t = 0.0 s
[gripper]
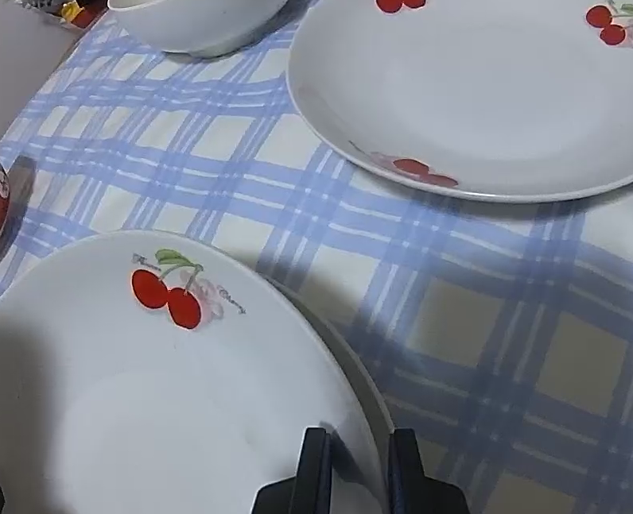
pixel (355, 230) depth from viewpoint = 20.1 centimeters
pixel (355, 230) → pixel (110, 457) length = 13.1 centimeters
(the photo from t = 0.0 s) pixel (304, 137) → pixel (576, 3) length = 16.8 centimeters
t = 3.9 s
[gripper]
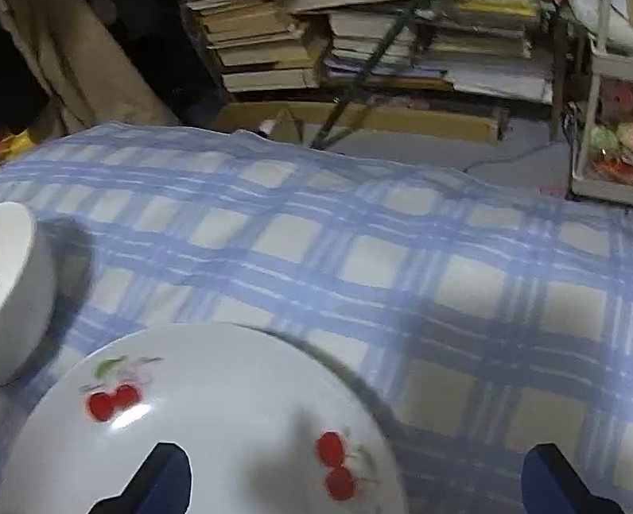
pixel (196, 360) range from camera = 21.8 centimeters
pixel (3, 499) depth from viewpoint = 17.6 centimeters
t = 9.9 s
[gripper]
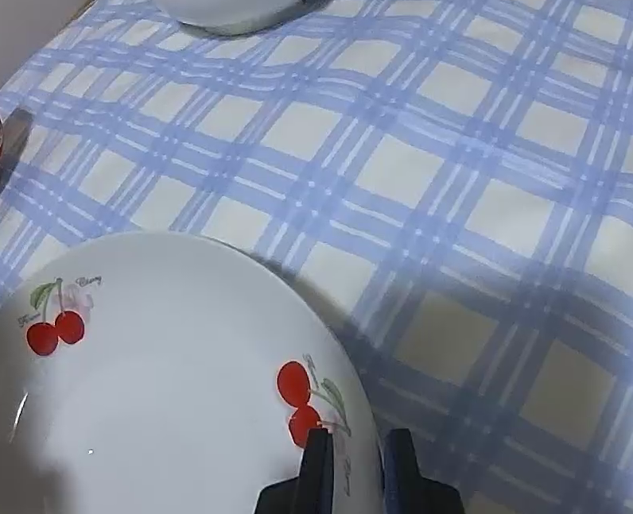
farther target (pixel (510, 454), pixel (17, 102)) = Pixel (17, 102)
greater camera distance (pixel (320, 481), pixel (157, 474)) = Pixel (157, 474)
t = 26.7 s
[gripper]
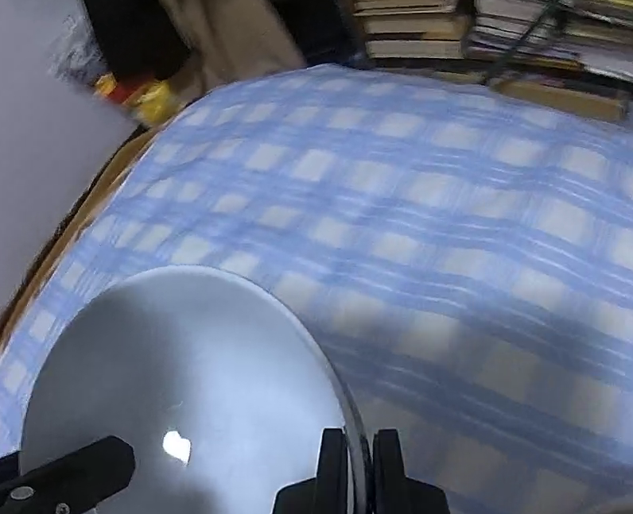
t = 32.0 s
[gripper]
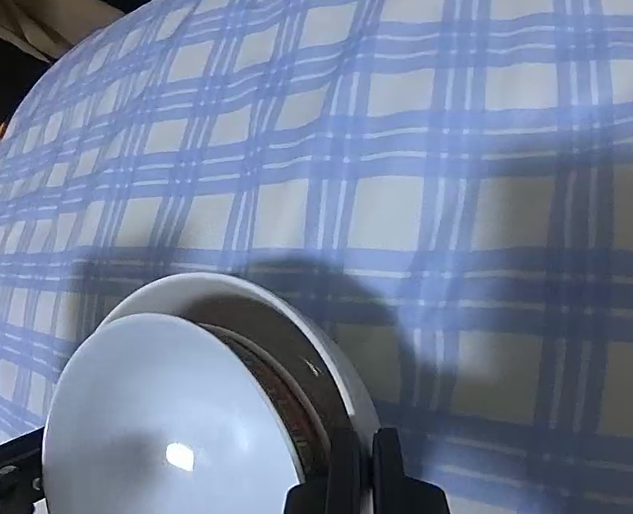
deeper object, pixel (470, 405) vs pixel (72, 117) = Pixel (72, 117)
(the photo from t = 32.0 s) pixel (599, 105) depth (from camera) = 15.1 centimeters
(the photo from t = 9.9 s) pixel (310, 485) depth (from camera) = 9.1 centimeters
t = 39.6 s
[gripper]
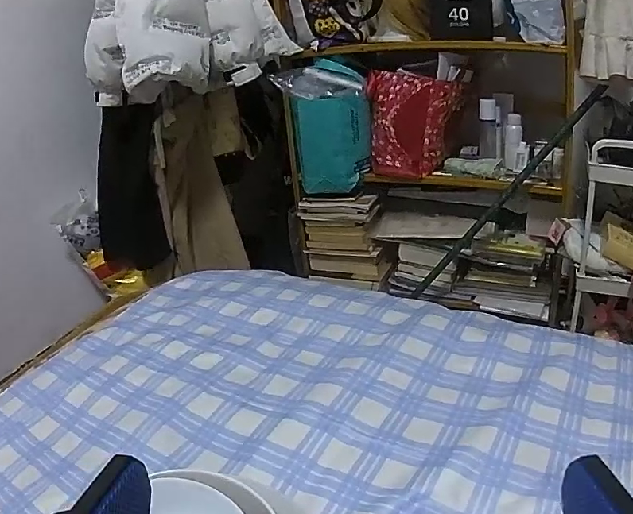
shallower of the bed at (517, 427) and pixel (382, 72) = The bed at (517, 427)
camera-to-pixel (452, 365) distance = 47.9 centimeters
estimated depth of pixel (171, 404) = 45.7 centimeters
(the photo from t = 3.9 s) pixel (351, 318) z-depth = 23.0 centimeters
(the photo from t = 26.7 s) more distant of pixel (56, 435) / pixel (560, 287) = Pixel (560, 287)
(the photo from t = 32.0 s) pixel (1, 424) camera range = 32.0 centimeters
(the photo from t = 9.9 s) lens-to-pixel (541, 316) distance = 16.0 centimeters
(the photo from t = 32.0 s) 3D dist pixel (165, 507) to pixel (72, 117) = 35.1 centimeters
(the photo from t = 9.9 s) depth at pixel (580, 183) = 18.3 centimeters
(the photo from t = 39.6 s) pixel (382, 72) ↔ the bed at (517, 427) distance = 92.4 centimeters
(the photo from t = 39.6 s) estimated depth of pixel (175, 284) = 76.6 centimeters
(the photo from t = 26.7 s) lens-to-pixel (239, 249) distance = 36.5 centimeters
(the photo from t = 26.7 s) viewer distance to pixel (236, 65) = 109.2 centimeters
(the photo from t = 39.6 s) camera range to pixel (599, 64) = 79.4 centimeters
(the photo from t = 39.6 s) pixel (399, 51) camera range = 106.2 centimeters
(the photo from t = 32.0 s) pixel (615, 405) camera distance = 12.3 centimeters
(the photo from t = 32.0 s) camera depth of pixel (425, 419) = 15.7 centimeters
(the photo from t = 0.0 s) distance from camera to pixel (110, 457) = 15.9 centimeters
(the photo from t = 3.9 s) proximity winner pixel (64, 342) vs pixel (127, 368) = Pixel (127, 368)
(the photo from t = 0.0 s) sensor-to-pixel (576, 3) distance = 21.5 centimeters
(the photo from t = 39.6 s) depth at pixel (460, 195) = 114.5 centimeters
